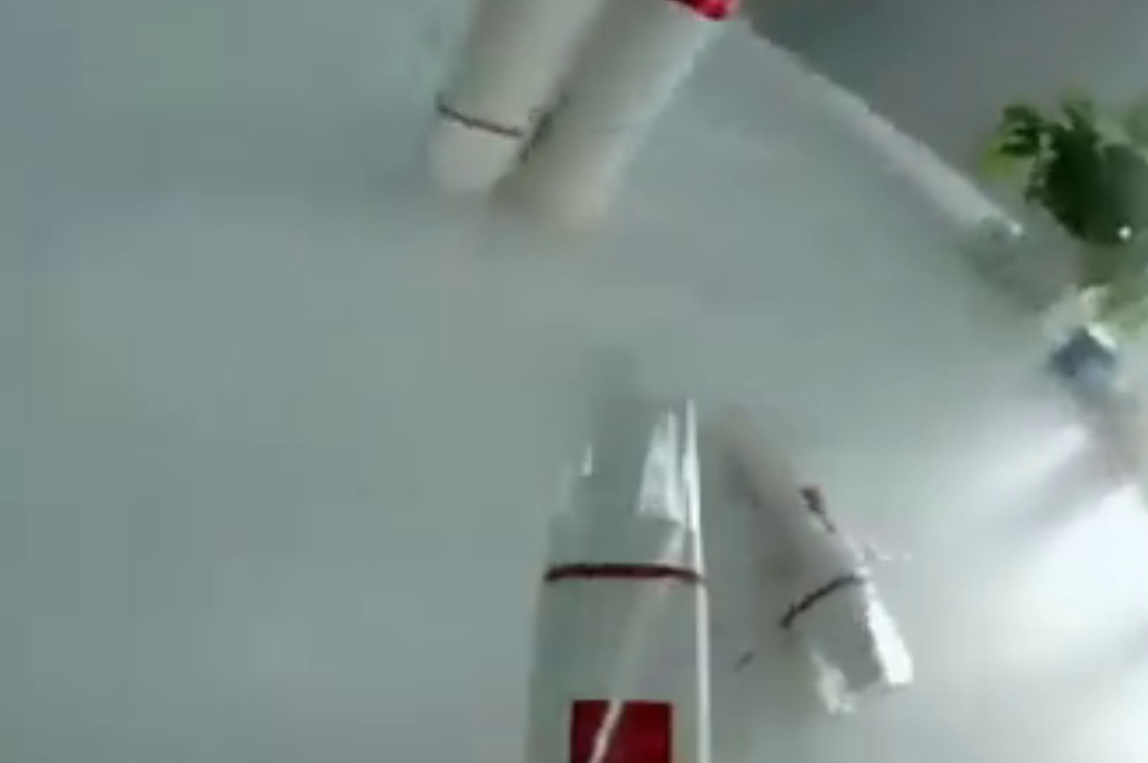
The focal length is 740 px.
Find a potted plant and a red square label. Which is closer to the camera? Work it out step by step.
Potted plant: at (1100, 173), depth ≈ 80.0 cm
Red square label: at (635, 761), depth ≈ 10.1 cm
Comparison: 10.1 < 80.0
Answer: red square label
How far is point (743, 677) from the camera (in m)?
0.232
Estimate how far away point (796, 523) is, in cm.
24.9
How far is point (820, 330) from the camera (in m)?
0.425
